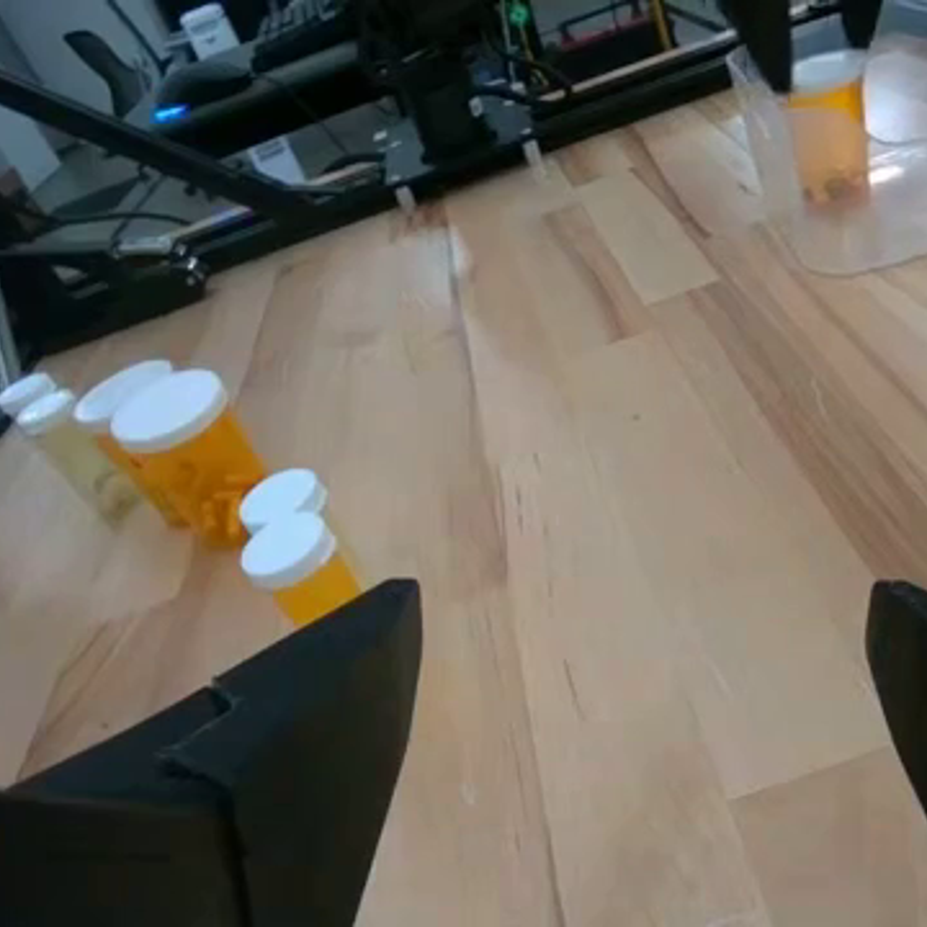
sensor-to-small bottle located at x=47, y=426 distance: 15 inches.
